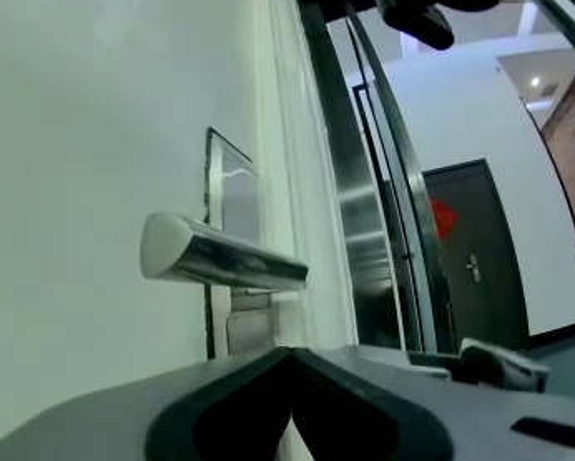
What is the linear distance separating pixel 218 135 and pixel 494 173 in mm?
4034

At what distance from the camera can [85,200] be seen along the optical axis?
4.06 inches

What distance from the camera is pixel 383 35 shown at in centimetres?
304.1

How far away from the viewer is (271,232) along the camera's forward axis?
0.259 metres

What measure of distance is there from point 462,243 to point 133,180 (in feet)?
12.182

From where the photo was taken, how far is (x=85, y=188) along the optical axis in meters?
0.104

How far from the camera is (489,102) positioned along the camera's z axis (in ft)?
9.666

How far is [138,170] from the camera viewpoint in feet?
0.446

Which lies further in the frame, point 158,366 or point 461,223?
point 461,223

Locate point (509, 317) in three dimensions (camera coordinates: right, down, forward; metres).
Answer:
(3.016, 1.175, 2.673)

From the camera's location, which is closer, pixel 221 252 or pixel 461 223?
pixel 221 252

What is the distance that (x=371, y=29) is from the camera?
9.987ft

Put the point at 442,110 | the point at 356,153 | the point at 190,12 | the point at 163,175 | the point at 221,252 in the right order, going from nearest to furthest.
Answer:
the point at 221,252 → the point at 163,175 → the point at 190,12 → the point at 356,153 → the point at 442,110

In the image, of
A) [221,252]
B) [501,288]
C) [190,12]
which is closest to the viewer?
[221,252]

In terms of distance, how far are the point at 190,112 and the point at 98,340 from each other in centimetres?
17.6

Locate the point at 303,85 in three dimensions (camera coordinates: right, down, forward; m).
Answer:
(0.028, -0.247, 0.392)

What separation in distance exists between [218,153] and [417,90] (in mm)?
4156

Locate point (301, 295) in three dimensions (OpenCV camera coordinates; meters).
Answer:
(0.014, 0.064, 0.242)

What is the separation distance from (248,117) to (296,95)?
0.119 meters

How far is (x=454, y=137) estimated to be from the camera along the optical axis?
10.038 ft

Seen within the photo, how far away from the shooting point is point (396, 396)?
61mm

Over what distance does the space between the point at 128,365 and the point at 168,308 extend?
4.0 cm

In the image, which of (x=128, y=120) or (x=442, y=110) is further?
(x=442, y=110)
